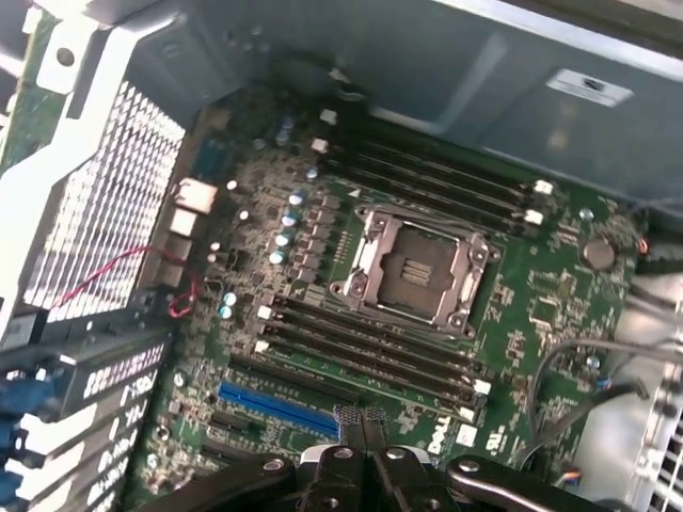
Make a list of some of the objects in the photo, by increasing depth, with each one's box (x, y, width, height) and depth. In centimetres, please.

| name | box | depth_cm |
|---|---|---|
| black cable | [515, 381, 133, 85] | 25.5 |
| black RAM slot | [229, 354, 131, 49] | 27.6 |
| black RAM slot | [265, 325, 212, 81] | 27.7 |
| blue PCIe slot | [219, 382, 119, 56] | 27.8 |
| black RAM slot | [200, 438, 53, 25] | 27.8 |
| black RAM slot | [209, 411, 43, 21] | 27.8 |
| red wire | [52, 245, 146, 73] | 27.9 |
| black RAM slot | [277, 313, 200, 69] | 28.2 |
| black RAM slot | [269, 338, 203, 71] | 28.2 |
| black RAM slot | [319, 158, 205, 76] | 28.4 |
| black RAM slot | [344, 153, 180, 66] | 28.5 |
| black RAM slot | [356, 139, 174, 68] | 28.6 |
| green motherboard | [123, 89, 519, 421] | 28.8 |
| black RAM slot | [333, 116, 197, 78] | 28.8 |
| black cable | [629, 285, 50, 28] | 30.2 |

